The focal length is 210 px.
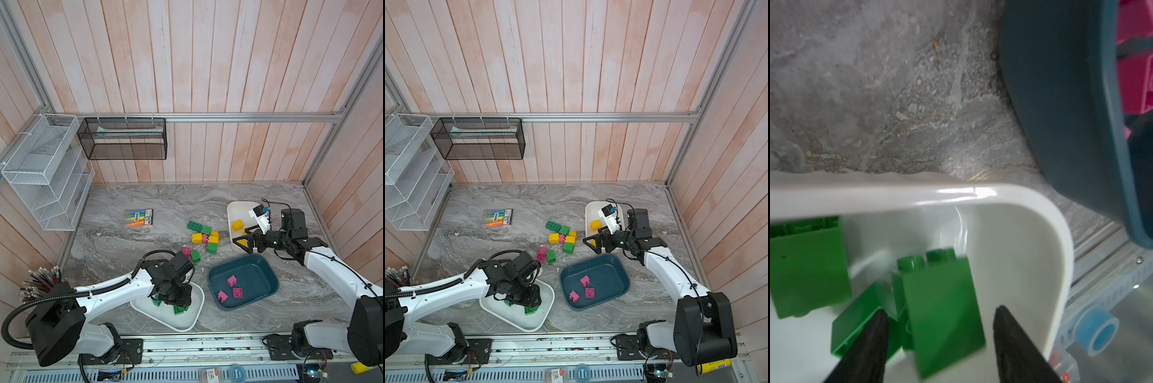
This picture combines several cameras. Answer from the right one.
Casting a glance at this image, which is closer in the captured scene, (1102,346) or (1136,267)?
(1102,346)

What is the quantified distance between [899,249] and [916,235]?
0.012m

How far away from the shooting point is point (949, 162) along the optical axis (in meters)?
0.126

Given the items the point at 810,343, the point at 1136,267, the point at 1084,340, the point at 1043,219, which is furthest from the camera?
the point at 1136,267

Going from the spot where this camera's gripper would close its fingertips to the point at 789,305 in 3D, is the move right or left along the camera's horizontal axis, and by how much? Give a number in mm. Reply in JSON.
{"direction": "left", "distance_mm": 68}

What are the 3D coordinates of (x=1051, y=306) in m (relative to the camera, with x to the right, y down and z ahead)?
(0.040, 0.049, 0.101)

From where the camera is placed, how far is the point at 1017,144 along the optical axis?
146 millimetres

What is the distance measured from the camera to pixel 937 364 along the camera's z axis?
84mm

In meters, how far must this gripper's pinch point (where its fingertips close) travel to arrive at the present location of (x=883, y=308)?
0.032

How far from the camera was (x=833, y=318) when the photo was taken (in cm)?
11.6

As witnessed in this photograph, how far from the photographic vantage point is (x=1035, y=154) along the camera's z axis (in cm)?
14.3

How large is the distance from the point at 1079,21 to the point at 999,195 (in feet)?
0.181

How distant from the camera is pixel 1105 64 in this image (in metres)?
0.068

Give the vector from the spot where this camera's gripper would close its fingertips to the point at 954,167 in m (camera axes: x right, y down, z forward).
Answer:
(0.006, -0.067, 0.037)

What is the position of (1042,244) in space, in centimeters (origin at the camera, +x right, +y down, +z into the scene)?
(3.3, 2.1, 9.3)

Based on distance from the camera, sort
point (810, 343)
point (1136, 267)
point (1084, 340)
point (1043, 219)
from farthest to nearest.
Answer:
1. point (1136, 267)
2. point (1084, 340)
3. point (810, 343)
4. point (1043, 219)

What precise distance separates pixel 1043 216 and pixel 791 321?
0.136 meters

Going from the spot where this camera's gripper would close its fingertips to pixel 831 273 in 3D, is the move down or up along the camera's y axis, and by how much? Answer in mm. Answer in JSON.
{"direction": "up", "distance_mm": 18}

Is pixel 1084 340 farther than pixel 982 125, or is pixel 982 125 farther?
pixel 1084 340

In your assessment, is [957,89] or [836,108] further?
[957,89]

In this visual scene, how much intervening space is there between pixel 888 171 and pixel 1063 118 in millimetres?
85

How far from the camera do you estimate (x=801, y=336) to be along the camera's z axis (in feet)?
0.360

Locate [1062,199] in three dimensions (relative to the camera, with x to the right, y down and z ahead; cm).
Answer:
(8.2, 0.7, 18.6)

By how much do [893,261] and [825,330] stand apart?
5.3 cm

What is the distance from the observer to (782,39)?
7.8 cm

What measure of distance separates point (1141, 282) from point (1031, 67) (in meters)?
0.341

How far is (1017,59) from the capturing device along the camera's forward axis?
0.345 ft
